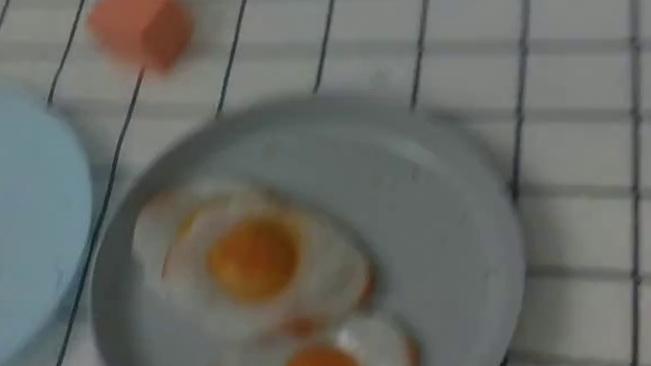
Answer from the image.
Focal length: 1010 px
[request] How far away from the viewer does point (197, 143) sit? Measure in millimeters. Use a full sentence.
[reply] The range from the camera to point (197, 143) is 470 millimeters.
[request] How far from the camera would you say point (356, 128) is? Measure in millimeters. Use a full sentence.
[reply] The estimated depth of point (356, 128) from the camera is 467 millimeters.
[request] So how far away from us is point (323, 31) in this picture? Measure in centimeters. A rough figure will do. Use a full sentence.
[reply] Looking through the camera, point (323, 31) is about 51 centimeters away.
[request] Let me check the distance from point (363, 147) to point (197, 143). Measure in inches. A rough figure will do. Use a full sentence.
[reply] The direct distance between point (363, 147) and point (197, 143) works out to 3 inches.
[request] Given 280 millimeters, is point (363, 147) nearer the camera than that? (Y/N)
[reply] N
